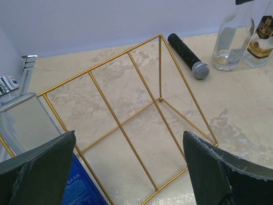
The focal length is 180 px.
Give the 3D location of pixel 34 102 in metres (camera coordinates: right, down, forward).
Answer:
(-0.137, 0.000, 0.245)

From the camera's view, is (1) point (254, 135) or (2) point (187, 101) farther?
(2) point (187, 101)

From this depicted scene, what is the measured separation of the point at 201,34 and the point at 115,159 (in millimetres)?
601

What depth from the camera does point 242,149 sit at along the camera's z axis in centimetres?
43.2

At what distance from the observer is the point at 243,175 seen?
0.209 feet

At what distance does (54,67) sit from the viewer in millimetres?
650

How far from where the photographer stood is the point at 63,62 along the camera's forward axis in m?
0.664

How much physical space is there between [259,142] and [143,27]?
541mm

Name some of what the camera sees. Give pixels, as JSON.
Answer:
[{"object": "rack", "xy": [119, 125]}]

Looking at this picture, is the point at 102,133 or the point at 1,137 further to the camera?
the point at 102,133

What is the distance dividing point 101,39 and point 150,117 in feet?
1.287

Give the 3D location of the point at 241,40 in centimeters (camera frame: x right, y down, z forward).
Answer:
(30.2, -17.8, 52.0)

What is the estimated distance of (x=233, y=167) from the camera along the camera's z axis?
0.076m

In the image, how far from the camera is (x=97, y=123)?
49.7 cm

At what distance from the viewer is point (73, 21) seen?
0.645 meters

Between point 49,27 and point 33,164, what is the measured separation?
26.87 inches

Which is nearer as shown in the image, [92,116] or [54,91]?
[92,116]

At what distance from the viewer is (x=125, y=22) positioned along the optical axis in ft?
2.221
